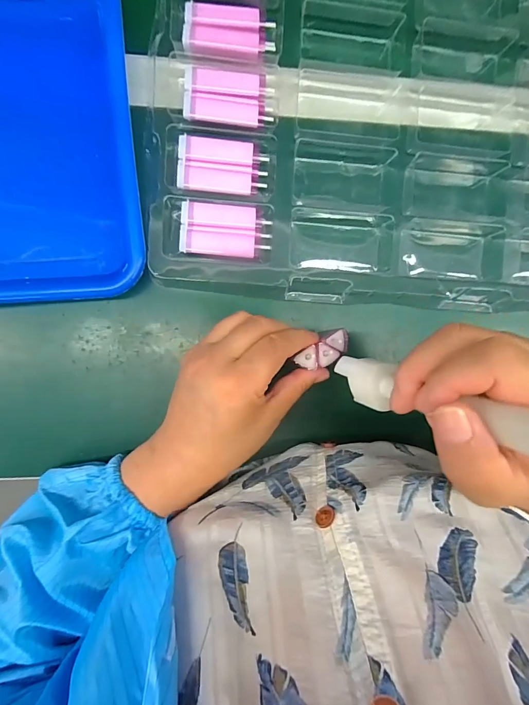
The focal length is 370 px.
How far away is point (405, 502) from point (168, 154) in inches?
11.45

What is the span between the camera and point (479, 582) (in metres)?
0.172

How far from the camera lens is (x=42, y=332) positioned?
0.295 metres

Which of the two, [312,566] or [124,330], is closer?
[312,566]

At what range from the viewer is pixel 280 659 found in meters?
0.166

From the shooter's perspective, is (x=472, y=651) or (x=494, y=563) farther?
(x=494, y=563)

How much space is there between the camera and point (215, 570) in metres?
0.193

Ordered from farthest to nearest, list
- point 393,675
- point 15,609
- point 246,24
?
point 246,24
point 15,609
point 393,675

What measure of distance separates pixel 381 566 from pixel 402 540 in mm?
21

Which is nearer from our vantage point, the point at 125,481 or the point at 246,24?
the point at 125,481

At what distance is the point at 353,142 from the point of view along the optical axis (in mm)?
314

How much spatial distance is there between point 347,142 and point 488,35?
0.164 m

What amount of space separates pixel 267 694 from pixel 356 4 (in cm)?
47.0

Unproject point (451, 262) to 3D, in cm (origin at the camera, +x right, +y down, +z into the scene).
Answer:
(17.0, -8.2, 33.4)

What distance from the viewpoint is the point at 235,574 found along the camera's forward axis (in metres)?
0.195

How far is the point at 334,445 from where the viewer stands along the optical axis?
0.283m

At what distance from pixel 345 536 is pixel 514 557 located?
8.1 centimetres

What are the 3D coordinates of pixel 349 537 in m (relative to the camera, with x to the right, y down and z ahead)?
(0.046, 0.101, 0.201)

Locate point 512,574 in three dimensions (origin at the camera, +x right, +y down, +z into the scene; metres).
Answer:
(0.119, 0.107, 0.177)

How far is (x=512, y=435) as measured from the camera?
5.61 inches

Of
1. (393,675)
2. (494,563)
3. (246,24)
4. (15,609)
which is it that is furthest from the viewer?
(246,24)

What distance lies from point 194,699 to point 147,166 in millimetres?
329

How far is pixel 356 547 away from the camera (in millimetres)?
197
